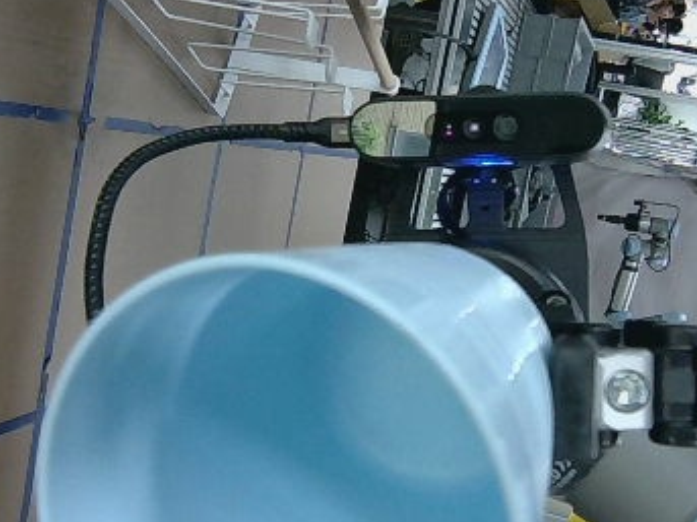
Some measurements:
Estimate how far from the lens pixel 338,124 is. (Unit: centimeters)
33.6 cm.
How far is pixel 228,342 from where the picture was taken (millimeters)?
185 mm.
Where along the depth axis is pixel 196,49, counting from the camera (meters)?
0.880 m.
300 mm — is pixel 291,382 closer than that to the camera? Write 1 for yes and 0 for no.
1
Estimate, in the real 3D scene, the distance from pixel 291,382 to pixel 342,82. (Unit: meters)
0.723 m.
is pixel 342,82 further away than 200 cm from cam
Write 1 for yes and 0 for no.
0
